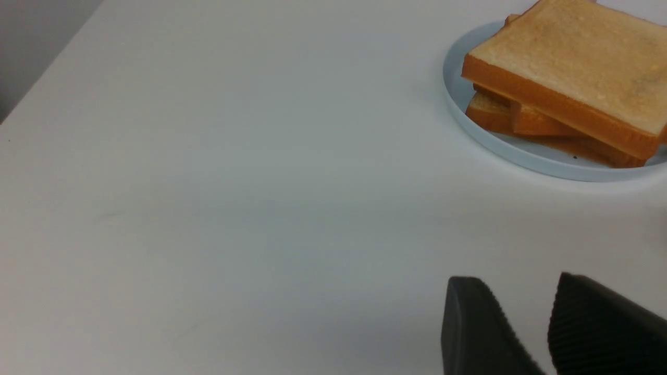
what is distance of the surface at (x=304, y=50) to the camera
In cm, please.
Close to 40.0 centimeters.
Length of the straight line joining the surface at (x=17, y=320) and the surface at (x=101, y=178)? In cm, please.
That's roughly 9.8 centimeters.
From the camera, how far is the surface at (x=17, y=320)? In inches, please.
Looks like 9.2 inches.
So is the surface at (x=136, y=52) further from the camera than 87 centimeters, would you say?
No
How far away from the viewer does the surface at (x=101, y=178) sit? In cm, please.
Its depth is about 30.0 centimeters.
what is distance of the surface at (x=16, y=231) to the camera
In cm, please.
The camera is 27.1 centimeters from the surface at (x=16, y=231).
